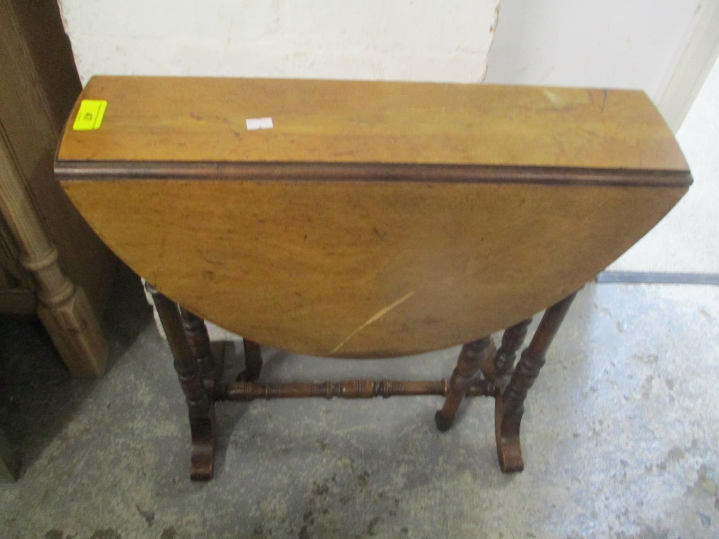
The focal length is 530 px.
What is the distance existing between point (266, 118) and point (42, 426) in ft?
3.45

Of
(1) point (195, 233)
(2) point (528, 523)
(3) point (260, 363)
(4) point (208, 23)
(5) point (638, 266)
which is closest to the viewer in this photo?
(1) point (195, 233)

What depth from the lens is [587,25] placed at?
134 centimetres

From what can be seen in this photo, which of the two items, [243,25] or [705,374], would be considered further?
[705,374]

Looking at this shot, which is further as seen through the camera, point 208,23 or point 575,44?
point 575,44

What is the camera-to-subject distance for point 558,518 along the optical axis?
126cm

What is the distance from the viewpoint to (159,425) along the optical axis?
138 centimetres

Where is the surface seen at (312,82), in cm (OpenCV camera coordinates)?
(-8, -32, 90)

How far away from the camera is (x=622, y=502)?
4.25ft

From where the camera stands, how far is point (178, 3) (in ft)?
3.18

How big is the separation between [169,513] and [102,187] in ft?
2.75

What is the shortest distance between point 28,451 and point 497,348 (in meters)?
1.28

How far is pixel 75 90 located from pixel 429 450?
4.28ft

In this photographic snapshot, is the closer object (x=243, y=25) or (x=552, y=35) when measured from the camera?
(x=243, y=25)

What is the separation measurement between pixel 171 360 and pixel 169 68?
83cm

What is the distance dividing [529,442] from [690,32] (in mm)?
1161

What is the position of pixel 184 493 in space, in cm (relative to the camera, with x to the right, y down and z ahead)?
(-42, 53, 126)

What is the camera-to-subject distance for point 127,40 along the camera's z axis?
3.31 feet

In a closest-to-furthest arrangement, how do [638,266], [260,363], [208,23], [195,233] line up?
[195,233]
[208,23]
[260,363]
[638,266]

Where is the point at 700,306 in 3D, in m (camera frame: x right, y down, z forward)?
(1.13, 0.12, 1.76)

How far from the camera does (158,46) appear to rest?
3.36 feet

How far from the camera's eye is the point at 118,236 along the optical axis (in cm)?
78

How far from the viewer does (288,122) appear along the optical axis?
818 millimetres
